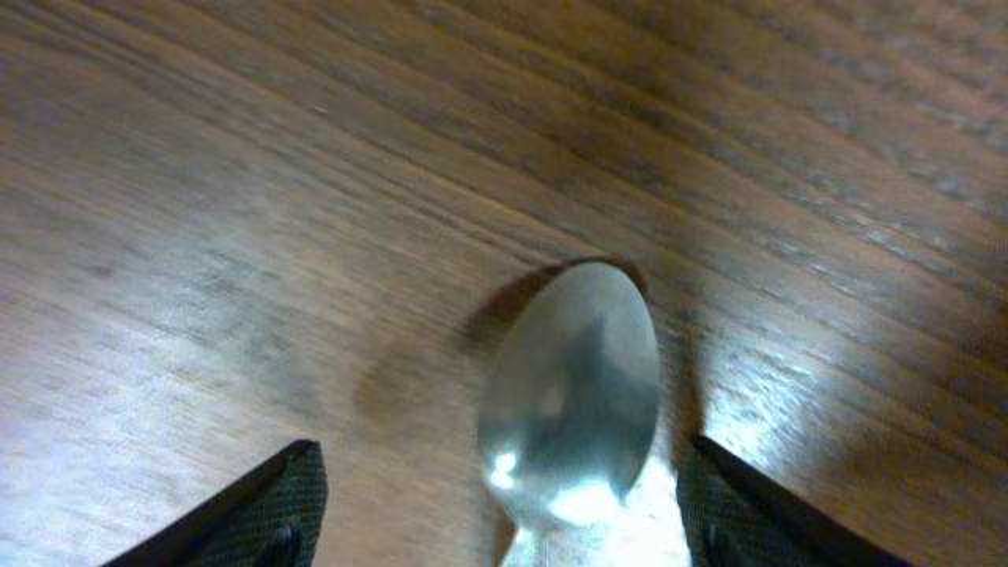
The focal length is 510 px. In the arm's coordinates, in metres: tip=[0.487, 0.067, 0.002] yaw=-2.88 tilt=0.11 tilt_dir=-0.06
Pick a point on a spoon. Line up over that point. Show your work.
Spoon: pixel (569, 408)
Where the gripper would land: (501, 465)
Offset right in the image ~ 0.011 m
Offset up in the image ~ 0.019 m
Image right, in the arm's axes = (cos(yaw), sin(yaw)) = (cos(-2.88), sin(-2.88)) = (-0.966, -0.259)
Image up, in the arm's axes = (-sin(yaw), cos(yaw)) = (0.259, -0.966)
Move = offset right * image right + offset up * image up = 0.011 * (-0.966, -0.259) + 0.019 * (0.259, -0.966) = (-0.006, -0.021) m
Target = tip + move = (0.487, 0.067) + (-0.006, -0.021) = (0.481, 0.046) m
Distance to move = sqrt((-0.006)**2 + (-0.021)**2) = 0.022 m
Already lined up (within 0.02 m)? 0.022 >= 0.02, so no
